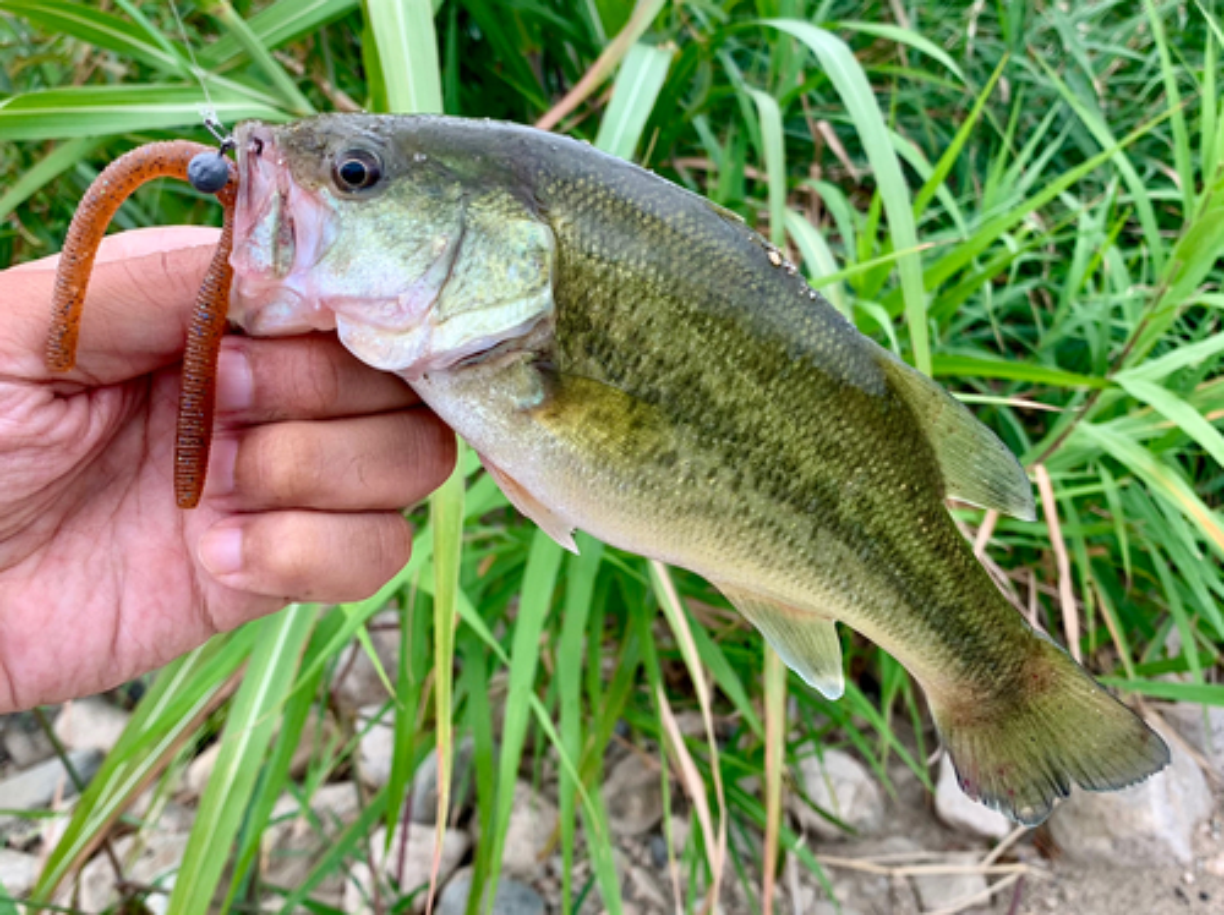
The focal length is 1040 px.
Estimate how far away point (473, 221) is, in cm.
22.2
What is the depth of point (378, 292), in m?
0.217
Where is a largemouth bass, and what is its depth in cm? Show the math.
Pixel: (679, 409)
Edges: (253, 123), (1164, 754)
Size in the image = √((1164 − 253)² + (754 − 123)²) = 1108 px
Real size ≈ 24.8 cm
Distance from the camera = focal length × real size ÷ size in the image = 1040 × 24.8 ÷ 1108 = 23.3 cm
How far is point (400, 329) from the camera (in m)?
0.220
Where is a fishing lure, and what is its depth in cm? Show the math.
Pixel: (204, 311)
Edges: (140, 150), (184, 507)
Size in the image = √((184 − 140)² + (507 − 150)²) = 360 px
Real size ≈ 7.4 cm
Distance from the camera = focal length × real size ÷ size in the image = 1040 × 7.4 ÷ 360 = 21.4 cm
